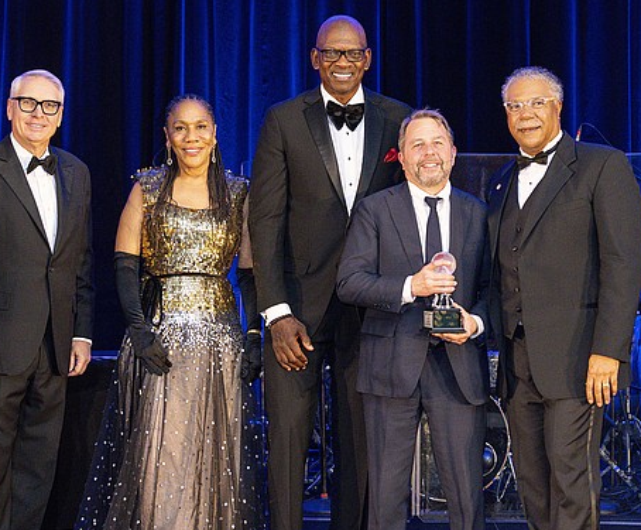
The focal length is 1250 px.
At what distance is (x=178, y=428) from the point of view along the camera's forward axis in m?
3.93

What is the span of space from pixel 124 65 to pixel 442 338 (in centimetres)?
474

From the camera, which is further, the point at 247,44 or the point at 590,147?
the point at 247,44

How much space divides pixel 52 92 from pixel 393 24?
426 cm

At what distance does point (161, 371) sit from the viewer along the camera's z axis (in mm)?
3920

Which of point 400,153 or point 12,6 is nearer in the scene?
point 400,153

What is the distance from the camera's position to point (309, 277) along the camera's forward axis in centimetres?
397

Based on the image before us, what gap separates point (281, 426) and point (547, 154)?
3.83ft

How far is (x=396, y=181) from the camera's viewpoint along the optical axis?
4058 mm

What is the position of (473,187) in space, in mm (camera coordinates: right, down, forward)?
(712, -361, 5869)

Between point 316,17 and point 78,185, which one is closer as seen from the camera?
point 78,185

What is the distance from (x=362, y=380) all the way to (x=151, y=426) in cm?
70

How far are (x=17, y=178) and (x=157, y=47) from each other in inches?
161

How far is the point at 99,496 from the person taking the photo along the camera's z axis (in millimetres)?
4036

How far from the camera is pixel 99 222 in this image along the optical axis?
7.83m

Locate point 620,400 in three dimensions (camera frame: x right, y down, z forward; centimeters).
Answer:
(133, 60, 559)

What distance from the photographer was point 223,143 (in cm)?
798

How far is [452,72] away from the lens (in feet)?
25.9

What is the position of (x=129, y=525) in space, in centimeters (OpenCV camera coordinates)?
(-61, 82, 395)

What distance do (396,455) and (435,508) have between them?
2.13m

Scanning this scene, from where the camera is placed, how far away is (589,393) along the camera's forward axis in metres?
3.57
